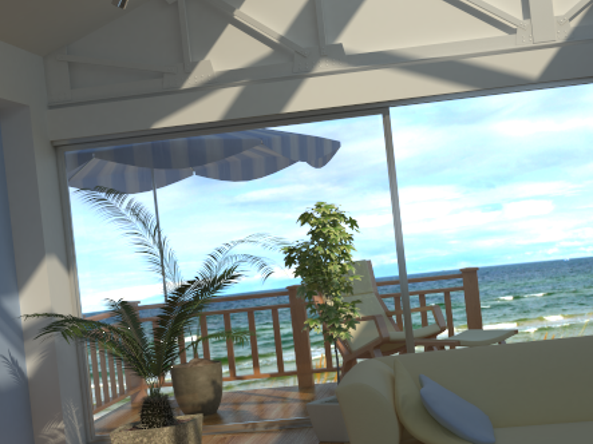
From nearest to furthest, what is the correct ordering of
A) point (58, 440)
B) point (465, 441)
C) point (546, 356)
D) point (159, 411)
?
point (465, 441)
point (546, 356)
point (159, 411)
point (58, 440)

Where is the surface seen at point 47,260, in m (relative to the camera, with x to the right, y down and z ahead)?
(-1.55, 0.24, 7.43)

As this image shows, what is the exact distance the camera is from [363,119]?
298 inches

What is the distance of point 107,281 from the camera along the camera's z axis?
779cm

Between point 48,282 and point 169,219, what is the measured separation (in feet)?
2.88

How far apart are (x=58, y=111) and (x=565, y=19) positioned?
3264mm

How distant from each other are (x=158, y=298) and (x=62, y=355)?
0.71 metres

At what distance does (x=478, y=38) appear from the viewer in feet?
24.4

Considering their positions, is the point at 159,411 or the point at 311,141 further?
the point at 311,141

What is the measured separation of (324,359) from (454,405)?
3114mm

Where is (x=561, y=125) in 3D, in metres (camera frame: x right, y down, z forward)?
(3.08, -1.13, 13.79)

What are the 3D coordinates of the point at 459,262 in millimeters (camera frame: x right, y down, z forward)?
(1923, 482, 13946)

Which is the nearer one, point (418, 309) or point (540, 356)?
point (540, 356)

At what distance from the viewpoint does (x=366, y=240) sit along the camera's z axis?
7560 millimetres

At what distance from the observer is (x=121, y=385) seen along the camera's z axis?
7.78 m

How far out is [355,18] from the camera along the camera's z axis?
7.54 meters

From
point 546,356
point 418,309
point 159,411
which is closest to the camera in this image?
point 546,356

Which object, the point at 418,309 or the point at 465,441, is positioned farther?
the point at 418,309

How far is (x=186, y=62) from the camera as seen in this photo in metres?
7.63

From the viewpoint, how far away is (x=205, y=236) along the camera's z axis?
7.70 m

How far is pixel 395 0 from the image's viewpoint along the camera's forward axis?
24.6 feet

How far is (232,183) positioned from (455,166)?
22.0ft

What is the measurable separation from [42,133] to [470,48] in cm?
276
